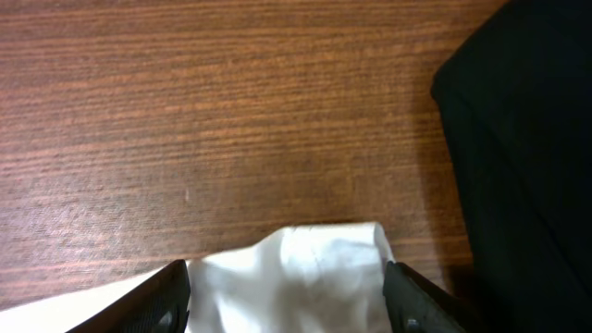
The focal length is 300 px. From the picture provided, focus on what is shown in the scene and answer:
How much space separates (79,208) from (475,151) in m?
0.145

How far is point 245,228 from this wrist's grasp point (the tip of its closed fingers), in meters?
0.024

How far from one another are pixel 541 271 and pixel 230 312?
0.101 m

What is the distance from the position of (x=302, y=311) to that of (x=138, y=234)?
65mm

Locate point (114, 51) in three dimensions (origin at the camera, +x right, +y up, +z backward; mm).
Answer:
(-74, 47, -123)

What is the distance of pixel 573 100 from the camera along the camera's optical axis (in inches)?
3.95

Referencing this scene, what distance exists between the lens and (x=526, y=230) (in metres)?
0.096

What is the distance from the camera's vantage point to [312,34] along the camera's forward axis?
0.119 m

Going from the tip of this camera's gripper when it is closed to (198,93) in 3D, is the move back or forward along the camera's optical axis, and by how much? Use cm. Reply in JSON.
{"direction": "forward", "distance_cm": 2.3}

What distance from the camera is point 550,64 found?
0.103 m

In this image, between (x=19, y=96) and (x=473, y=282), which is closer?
(x=473, y=282)

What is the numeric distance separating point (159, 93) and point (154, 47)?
0.82 inches

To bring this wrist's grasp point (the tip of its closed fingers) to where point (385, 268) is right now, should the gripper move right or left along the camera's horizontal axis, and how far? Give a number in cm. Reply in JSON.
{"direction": "right", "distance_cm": 3.1}

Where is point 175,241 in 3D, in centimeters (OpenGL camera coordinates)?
(-4.3, -2.7, -10.8)

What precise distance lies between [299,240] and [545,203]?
8.2cm

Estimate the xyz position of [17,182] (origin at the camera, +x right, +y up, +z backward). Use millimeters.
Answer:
(-107, -7, -115)

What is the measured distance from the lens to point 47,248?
11.0cm

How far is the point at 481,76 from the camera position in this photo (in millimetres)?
105

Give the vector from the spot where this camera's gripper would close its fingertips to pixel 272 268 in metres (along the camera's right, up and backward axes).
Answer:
(-0.007, 0.000, -0.007)

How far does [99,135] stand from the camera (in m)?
0.117

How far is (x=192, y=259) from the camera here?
0.106m

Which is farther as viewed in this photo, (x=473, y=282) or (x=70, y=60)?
(x=70, y=60)

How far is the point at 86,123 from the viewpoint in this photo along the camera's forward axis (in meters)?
0.118

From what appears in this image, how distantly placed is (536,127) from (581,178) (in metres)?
0.021
